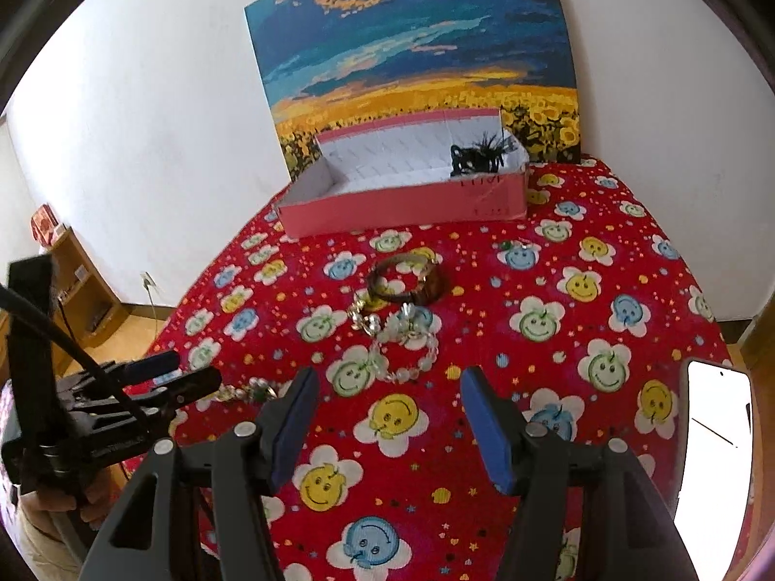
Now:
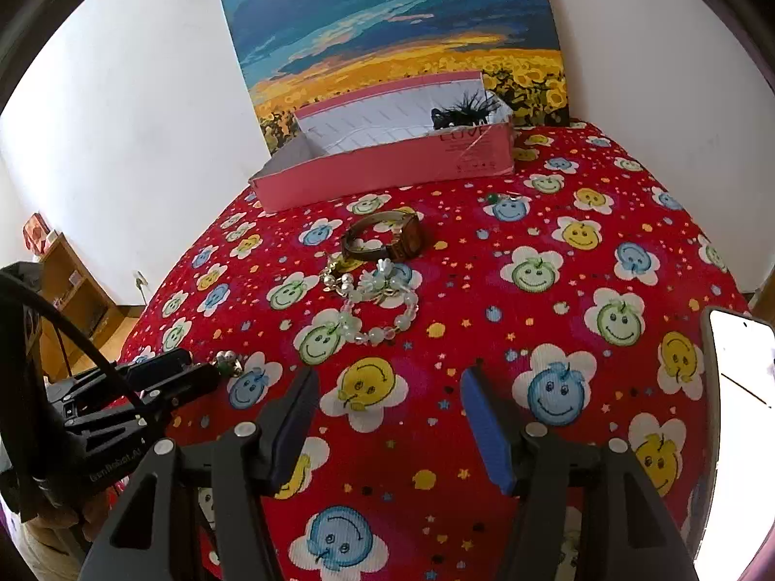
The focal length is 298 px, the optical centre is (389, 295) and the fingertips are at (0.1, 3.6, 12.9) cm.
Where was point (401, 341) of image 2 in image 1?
[423, 381]
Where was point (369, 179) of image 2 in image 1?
[391, 216]
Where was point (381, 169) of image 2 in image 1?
[403, 209]
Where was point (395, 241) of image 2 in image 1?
[419, 288]
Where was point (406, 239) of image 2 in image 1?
[428, 284]
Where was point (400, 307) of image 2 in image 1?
[422, 349]
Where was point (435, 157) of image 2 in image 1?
[455, 201]
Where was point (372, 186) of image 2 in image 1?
[394, 222]
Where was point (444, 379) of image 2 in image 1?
[459, 414]
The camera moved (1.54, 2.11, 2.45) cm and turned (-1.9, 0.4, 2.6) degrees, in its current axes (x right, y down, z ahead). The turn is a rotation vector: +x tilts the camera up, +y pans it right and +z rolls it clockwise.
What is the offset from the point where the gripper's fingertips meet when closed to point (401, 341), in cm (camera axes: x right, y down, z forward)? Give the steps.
In image 1: (423, 381)
Lens distortion: too large to triangulate
Estimated depth: about 14.9 cm
Right of the camera = (x - centre x) * depth / focal length = (401 - 389) * 14.9 / 298 = 0.6 cm
Down from the camera = (y - centre y) * depth / focal length = (341 - 295) * 14.9 / 298 = 2.3 cm
Offset = (right, down, depth) - fingertips = (0.6, 2.3, 14.9) - (0.1, 3.6, 12.9) = (0.5, -1.3, 2.0) cm
Between the fingers? no
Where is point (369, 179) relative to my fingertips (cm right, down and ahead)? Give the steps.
In image 1: (391, 216)
Lens distortion: too large to triangulate
Estimated depth: about 26.8 cm
Right of the camera: about -1.9 cm
Down from the camera: about -11.1 cm
Offset = (right, down, depth) - fingertips = (-1.9, -11.1, 26.8) - (0.1, 3.6, 12.9) = (-2.0, -14.7, 13.9) cm
Between the fingers? no
